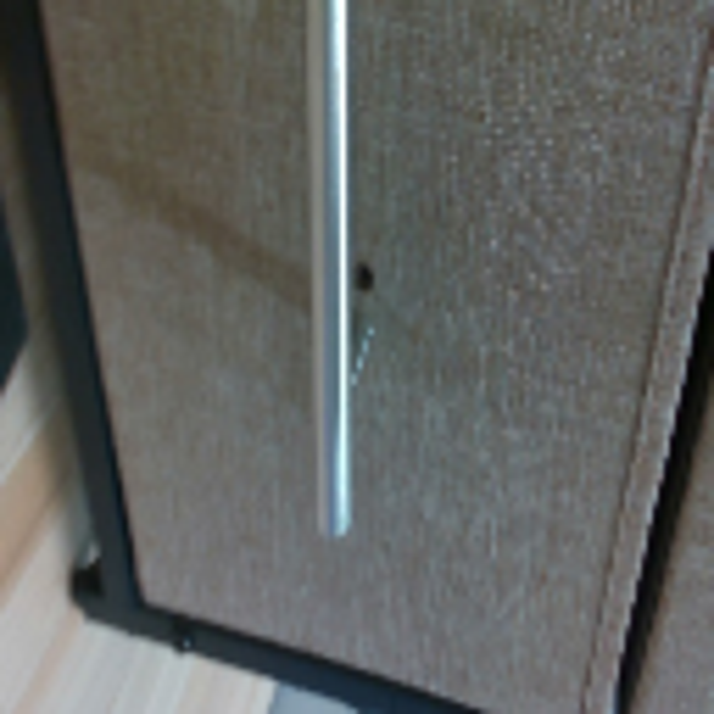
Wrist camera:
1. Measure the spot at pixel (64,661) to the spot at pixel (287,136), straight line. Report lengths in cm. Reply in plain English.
The real-world distance between the spot at pixel (64,661) and the spot at pixel (287,136) is approximately 22.0cm.
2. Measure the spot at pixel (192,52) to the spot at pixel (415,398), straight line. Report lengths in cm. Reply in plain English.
The real-world distance between the spot at pixel (192,52) and the spot at pixel (415,398) is approximately 10.2cm.
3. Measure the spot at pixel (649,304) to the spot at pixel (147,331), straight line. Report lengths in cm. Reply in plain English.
The real-world distance between the spot at pixel (649,304) and the spot at pixel (147,331) is approximately 16.1cm.
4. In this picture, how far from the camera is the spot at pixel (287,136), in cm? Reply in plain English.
The spot at pixel (287,136) is at a depth of 19.9cm.
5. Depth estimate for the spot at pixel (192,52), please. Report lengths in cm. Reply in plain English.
In this image, the depth of the spot at pixel (192,52) is roughly 19.8cm.
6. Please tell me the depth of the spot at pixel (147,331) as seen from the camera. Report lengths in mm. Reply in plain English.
In camera coordinates, the spot at pixel (147,331) has a depth of 240mm.
